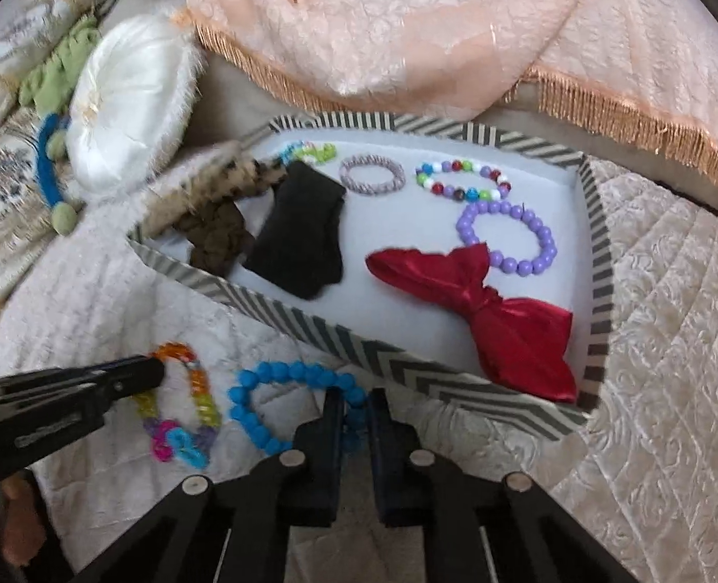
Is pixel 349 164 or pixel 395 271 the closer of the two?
pixel 395 271

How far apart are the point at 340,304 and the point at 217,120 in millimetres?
510

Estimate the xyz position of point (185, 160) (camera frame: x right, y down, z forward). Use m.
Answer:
(-0.277, -0.219, 0.424)

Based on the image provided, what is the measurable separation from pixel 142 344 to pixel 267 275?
11.1 cm

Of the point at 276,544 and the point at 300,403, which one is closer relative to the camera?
the point at 276,544

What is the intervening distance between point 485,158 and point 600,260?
15.6cm

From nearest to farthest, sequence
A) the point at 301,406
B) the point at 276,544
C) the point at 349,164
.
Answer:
1. the point at 276,544
2. the point at 301,406
3. the point at 349,164

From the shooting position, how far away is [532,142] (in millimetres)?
215

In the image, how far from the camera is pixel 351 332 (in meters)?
0.115

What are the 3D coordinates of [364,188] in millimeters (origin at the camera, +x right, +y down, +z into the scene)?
(4, -80, 235)

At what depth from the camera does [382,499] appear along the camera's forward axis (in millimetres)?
63

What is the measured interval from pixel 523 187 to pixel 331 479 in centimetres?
24.6

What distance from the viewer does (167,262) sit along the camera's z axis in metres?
0.182

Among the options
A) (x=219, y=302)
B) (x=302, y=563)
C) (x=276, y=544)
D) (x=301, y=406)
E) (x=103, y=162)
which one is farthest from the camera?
(x=103, y=162)

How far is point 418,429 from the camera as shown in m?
0.122

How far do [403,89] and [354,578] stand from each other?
387mm

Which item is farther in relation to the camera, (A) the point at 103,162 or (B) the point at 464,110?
(A) the point at 103,162

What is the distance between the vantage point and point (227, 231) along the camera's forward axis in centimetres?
19.7

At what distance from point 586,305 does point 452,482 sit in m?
0.122

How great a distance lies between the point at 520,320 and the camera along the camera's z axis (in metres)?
0.124

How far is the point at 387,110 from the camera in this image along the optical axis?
0.323 m

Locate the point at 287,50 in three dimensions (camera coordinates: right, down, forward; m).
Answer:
(-0.081, -0.290, 0.285)

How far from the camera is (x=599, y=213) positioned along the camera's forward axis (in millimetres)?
149
